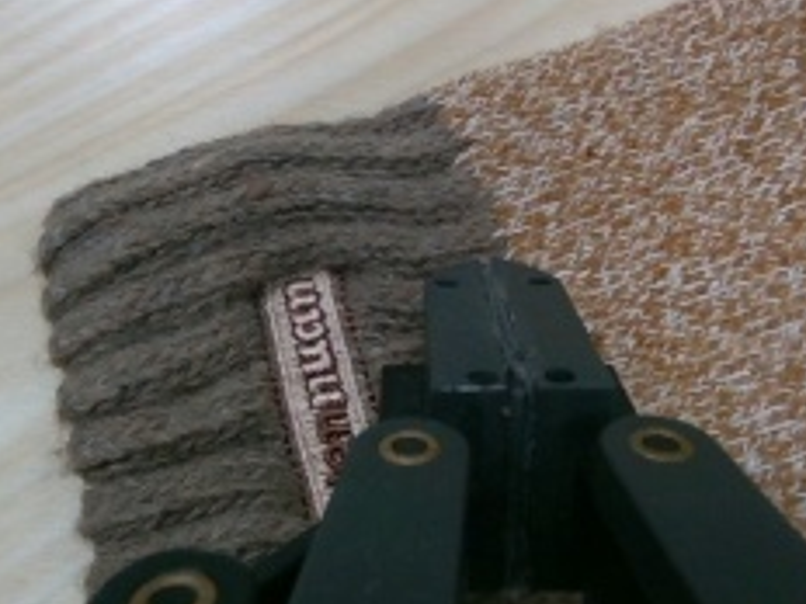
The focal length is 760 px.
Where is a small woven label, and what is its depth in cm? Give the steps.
Location: (321, 376)
Edge pixels: (282, 401), (363, 382)
Span in the image = √((363 - 282)² + (401 - 382)²) = 83 px
Physical span ≈ 1.1 cm
Distance from the camera = focal length · physical span / span in the image = 760 · 1.1 / 83 = 10.1 cm
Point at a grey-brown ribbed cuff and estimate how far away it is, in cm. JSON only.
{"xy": [196, 324], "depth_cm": 10.4}
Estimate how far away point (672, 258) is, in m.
0.122
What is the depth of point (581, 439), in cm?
7.7
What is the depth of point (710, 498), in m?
0.063
